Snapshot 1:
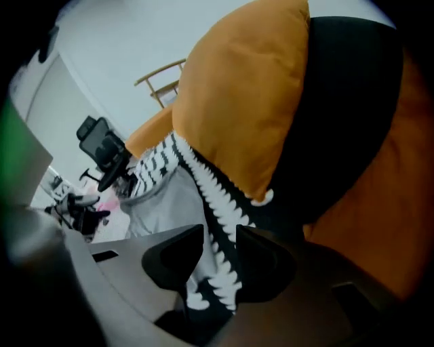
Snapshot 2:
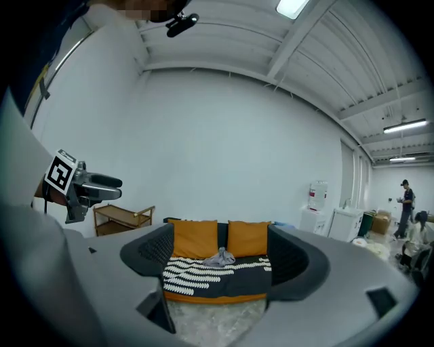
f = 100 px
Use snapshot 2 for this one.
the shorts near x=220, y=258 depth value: 35.1 inches
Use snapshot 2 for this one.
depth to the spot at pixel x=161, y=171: 45.2 inches
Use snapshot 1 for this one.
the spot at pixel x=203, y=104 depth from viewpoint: 7.1 inches
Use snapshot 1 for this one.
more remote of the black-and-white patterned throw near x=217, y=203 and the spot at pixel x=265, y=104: the black-and-white patterned throw near x=217, y=203
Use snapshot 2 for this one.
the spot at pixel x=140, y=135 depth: 43.8 inches
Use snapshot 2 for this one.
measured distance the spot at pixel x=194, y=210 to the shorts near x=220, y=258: 24.2 inches
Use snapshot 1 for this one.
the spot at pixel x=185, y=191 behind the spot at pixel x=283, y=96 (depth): 4.7 inches
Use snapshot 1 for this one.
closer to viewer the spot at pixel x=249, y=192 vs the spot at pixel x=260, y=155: the spot at pixel x=260, y=155
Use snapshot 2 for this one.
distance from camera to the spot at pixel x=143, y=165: 44.1 inches
